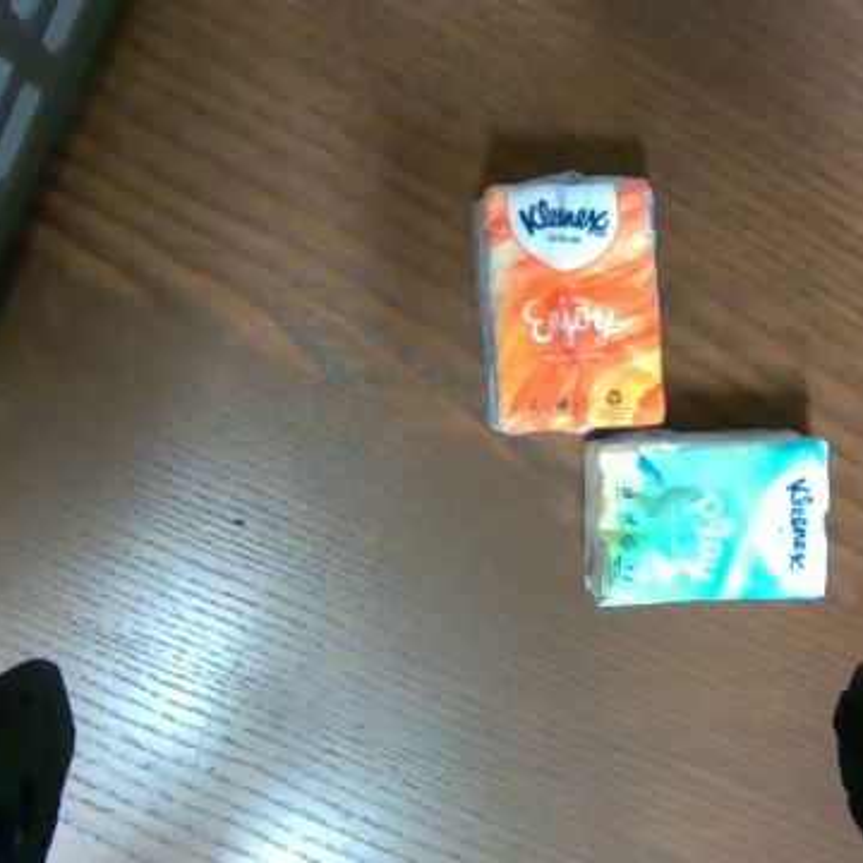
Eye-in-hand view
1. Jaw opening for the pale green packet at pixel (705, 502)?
5.1 centimetres
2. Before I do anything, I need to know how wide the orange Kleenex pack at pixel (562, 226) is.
5.3 centimetres
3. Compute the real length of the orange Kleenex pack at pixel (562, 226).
7.5 centimetres
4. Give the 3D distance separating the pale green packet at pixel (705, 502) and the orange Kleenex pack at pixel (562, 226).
9.4 centimetres
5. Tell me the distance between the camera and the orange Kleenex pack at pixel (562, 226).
22.9 centimetres
